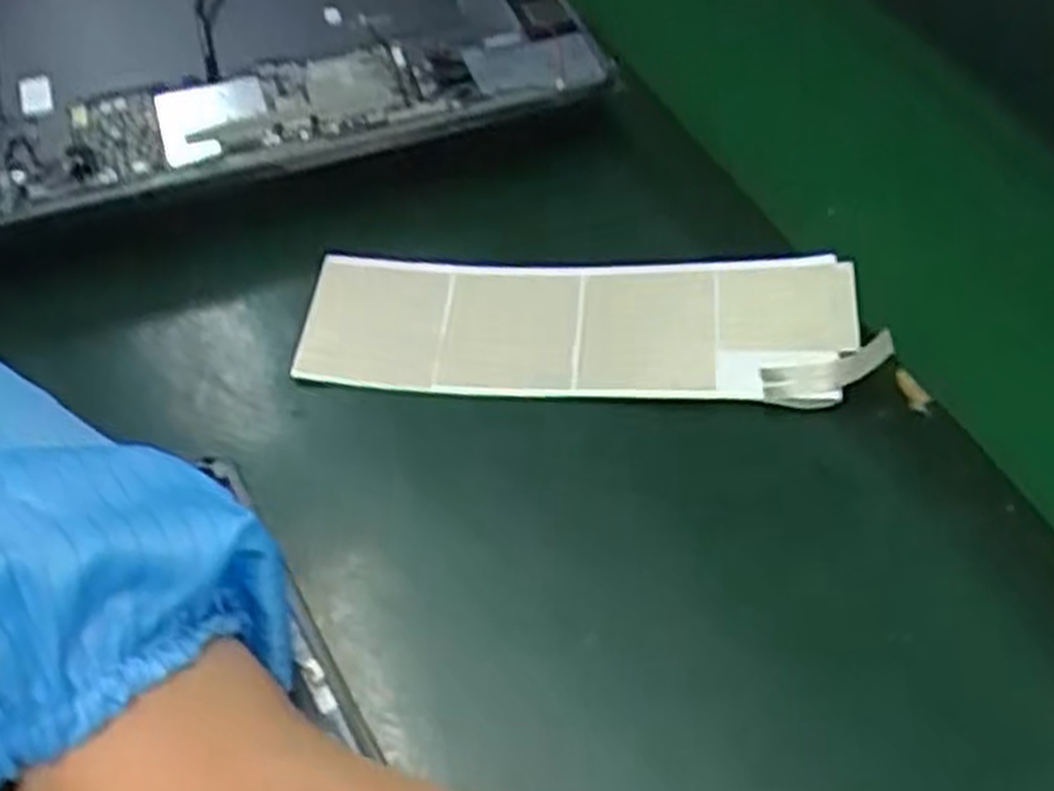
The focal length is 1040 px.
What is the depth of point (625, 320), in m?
0.340
